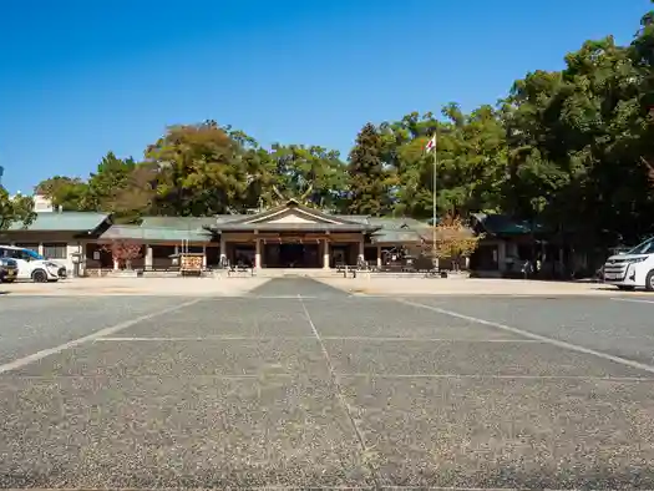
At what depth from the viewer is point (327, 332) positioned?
9.32m

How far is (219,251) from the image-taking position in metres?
60.7

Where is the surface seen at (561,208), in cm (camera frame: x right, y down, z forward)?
(1250, -197, 3851)

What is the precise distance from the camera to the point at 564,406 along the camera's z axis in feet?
15.4

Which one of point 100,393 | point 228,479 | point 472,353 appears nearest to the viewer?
point 228,479

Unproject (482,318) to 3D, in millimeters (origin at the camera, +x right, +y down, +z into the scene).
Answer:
(2542, 1193, 11717)

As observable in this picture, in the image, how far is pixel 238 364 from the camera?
20.8ft

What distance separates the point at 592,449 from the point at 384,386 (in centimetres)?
189

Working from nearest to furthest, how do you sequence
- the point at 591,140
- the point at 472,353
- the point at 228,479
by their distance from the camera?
the point at 228,479 → the point at 472,353 → the point at 591,140

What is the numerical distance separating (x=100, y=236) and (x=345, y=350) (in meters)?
50.6

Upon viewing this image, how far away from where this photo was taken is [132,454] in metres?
3.43

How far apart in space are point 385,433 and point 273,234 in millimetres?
54010

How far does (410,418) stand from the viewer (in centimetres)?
433

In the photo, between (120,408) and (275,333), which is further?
(275,333)

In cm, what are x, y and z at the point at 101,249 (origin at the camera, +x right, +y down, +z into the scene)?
(-1815, 35, 5601)

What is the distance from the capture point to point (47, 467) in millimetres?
3201

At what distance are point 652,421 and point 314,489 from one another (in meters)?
2.34

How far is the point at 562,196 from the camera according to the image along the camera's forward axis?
123ft

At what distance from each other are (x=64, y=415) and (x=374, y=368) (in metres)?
2.85

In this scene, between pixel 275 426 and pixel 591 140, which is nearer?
pixel 275 426

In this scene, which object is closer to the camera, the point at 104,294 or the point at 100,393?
the point at 100,393

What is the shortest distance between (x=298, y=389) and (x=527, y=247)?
5518cm

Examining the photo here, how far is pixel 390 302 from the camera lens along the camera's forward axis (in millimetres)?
16148
